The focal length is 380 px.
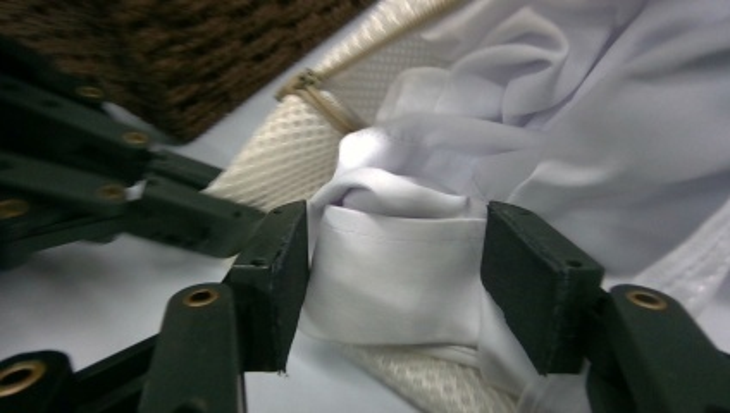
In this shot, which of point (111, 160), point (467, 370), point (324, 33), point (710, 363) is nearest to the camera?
point (710, 363)

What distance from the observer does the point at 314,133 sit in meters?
0.127

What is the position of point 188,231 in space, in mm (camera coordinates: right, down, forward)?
(-57, 8, 120)

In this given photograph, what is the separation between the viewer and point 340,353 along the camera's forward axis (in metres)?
0.112

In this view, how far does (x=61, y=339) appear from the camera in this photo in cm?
12.5

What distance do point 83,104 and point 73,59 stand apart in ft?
0.332

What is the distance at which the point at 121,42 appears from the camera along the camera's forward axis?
138mm

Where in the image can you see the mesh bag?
[284, 155]

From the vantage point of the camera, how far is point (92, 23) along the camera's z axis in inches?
5.53

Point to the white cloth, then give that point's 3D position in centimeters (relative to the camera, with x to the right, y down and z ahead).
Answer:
(396, 265), at (0.8, 1.4, 9.0)

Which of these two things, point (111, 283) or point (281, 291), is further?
point (111, 283)

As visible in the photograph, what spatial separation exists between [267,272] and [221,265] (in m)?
0.076

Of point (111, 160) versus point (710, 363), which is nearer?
point (710, 363)

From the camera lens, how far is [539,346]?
0.073 metres

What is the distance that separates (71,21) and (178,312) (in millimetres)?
158

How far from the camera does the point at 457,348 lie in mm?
88

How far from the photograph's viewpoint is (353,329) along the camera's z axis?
0.296 feet

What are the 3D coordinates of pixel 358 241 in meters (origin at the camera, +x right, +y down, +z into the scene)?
(-0.001, 0.009, 0.090)
